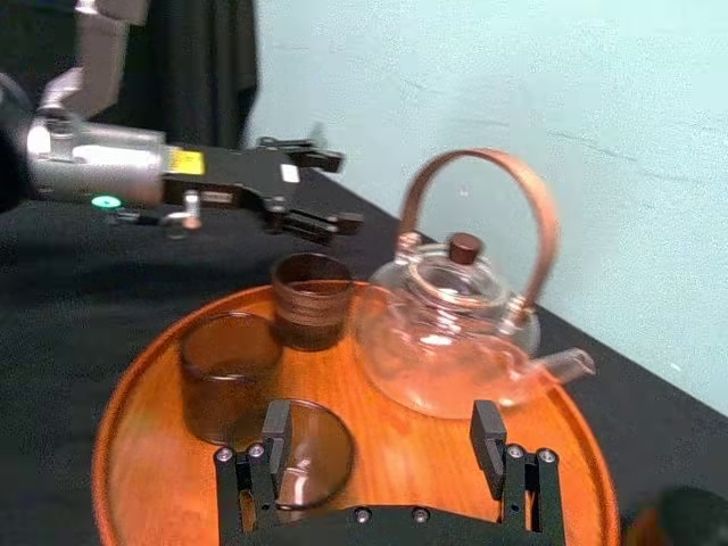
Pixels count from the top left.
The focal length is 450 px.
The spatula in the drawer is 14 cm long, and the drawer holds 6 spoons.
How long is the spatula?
14 cm
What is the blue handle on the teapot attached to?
The teapot's handle is actually brown, not blue, and it is attached to the top sides of the pot.
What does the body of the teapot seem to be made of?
Clear glass
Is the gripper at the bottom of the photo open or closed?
The gripper is open, with a wide gap between its two fingers.
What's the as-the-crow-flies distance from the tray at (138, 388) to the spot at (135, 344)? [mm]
Around 60 millimeters.
